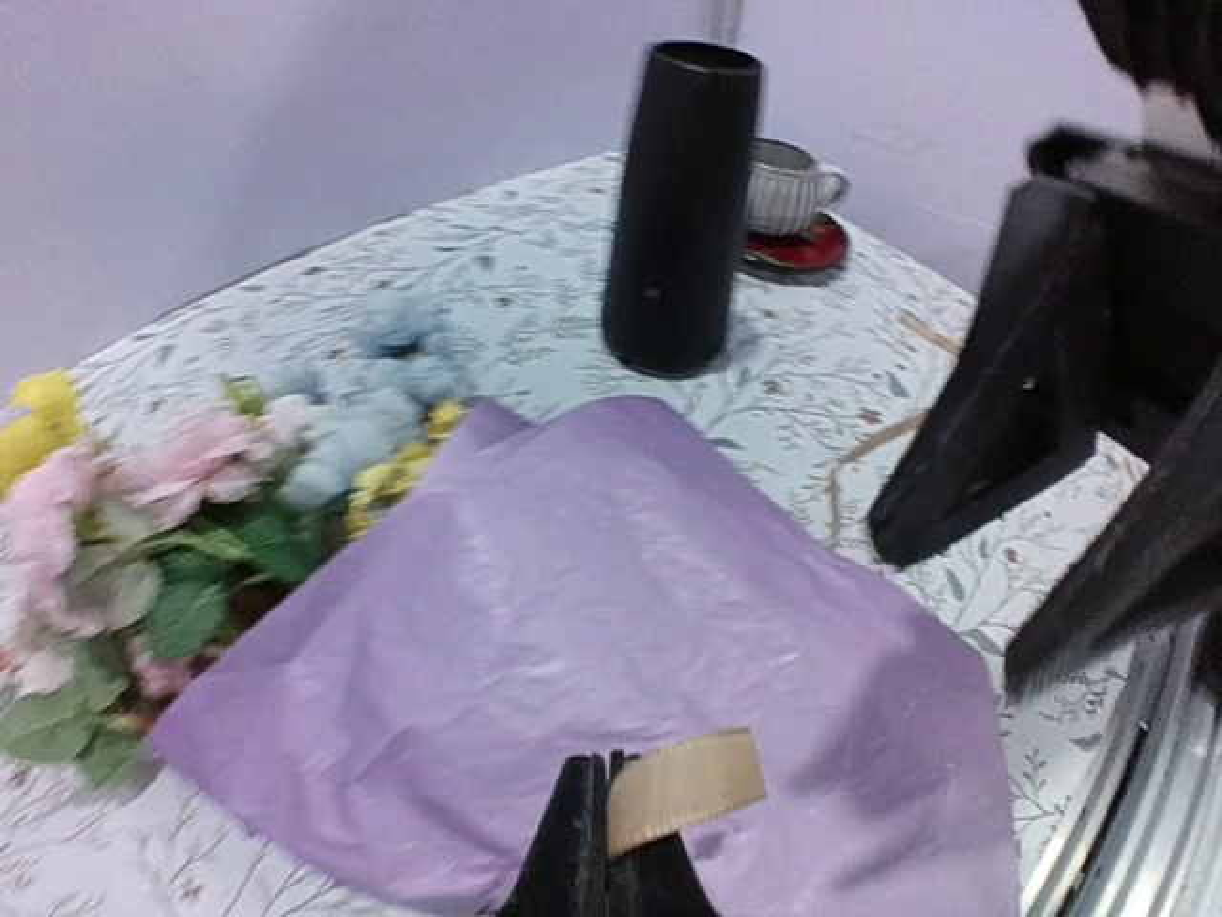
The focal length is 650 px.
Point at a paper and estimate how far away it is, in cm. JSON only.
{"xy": [583, 587], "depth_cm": 23.3}
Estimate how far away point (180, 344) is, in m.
0.44
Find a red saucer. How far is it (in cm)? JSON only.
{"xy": [812, 253], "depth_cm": 56.3}
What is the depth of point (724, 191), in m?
0.35
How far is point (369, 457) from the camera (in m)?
0.27
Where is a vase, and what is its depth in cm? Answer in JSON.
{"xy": [676, 249], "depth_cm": 37.9}
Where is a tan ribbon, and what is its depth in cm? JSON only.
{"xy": [676, 788], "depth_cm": 7.0}
